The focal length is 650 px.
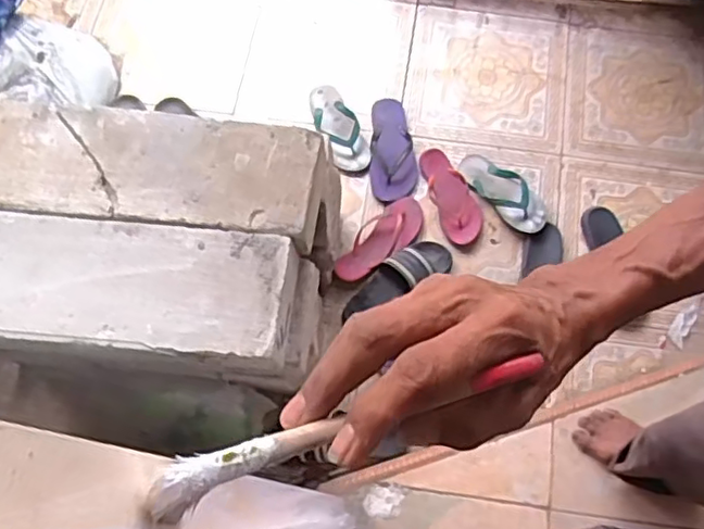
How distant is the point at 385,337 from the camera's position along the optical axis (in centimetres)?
26.2

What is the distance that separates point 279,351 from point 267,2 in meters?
1.118

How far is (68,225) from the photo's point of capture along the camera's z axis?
1099 mm

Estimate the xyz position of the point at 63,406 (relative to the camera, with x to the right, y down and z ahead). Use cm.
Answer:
(-51.0, 25.4, 125.6)

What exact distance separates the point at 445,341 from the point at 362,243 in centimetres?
122.6

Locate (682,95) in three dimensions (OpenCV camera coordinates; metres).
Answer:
(0.840, -0.431, 1.559)

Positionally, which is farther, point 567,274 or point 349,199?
point 349,199

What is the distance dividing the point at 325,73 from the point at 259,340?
889 mm

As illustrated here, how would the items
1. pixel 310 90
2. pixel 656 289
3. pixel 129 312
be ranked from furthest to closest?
pixel 310 90 → pixel 129 312 → pixel 656 289

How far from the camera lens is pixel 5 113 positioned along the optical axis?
120.3cm

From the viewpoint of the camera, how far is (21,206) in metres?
1.119

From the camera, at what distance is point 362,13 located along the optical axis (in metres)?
1.717

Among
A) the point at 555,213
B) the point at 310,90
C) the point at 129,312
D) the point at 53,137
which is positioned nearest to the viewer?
the point at 129,312

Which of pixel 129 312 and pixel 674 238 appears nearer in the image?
pixel 674 238

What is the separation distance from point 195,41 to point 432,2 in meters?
0.636

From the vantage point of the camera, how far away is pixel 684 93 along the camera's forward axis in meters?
1.557

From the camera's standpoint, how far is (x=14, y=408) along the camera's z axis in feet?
4.077

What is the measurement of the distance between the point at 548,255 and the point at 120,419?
0.922 m

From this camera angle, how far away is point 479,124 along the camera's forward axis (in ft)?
5.140

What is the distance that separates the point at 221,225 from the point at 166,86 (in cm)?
77.9

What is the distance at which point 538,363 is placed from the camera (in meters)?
0.269

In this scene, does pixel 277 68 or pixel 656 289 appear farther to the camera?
pixel 277 68

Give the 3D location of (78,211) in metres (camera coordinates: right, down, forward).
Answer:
(-0.431, -0.087, 1.107)
